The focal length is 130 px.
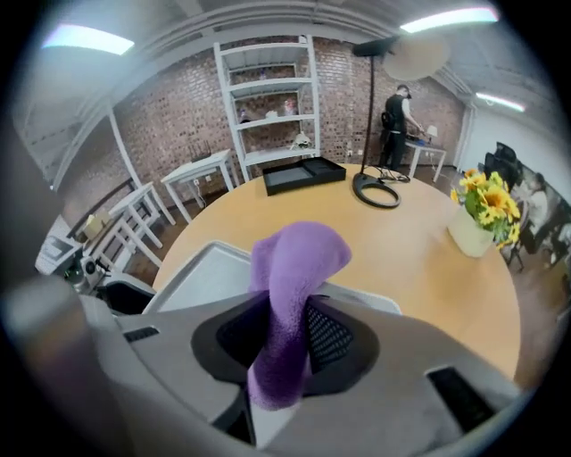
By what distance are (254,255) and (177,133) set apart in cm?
269.7

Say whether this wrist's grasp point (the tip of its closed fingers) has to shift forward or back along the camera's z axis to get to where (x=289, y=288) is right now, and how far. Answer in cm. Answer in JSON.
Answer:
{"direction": "back", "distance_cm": 2.0}

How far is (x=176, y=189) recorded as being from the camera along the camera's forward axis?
7.043 ft

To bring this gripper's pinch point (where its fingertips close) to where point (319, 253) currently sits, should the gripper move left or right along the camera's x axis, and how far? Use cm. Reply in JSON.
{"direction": "right", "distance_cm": 3.4}

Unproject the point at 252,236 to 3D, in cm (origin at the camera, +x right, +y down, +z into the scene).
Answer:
(-7.9, 3.0, 31.2)

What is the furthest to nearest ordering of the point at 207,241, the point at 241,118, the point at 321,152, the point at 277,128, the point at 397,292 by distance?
1. the point at 321,152
2. the point at 277,128
3. the point at 241,118
4. the point at 207,241
5. the point at 397,292

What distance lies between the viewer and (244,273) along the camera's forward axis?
0.151 metres

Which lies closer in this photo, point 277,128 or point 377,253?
point 377,253

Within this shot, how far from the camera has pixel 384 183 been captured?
396 mm

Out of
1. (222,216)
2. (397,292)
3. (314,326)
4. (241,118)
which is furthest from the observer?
(241,118)

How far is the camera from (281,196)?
435mm

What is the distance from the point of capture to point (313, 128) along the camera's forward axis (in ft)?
6.193

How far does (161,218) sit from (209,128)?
6.364ft

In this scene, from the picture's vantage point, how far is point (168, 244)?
4.989 ft

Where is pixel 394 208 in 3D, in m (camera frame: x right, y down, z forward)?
(0.307, -0.045, 0.315)

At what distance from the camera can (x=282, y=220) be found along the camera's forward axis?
1.121 feet

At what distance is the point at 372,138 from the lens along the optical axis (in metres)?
2.045

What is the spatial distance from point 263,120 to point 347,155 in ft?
5.698

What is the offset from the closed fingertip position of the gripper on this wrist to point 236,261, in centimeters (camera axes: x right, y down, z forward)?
(-5.5, -0.5, 5.7)

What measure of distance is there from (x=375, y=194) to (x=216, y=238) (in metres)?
0.487

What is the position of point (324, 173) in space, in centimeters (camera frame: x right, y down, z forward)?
(13.5, -17.7, 44.2)

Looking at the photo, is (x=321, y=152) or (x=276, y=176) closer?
(x=276, y=176)

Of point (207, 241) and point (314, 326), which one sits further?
point (207, 241)

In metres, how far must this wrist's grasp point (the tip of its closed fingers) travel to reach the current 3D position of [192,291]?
0.121

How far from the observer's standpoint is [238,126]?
121.2 cm

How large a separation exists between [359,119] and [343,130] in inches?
15.35

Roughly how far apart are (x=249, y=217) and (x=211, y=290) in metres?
0.255
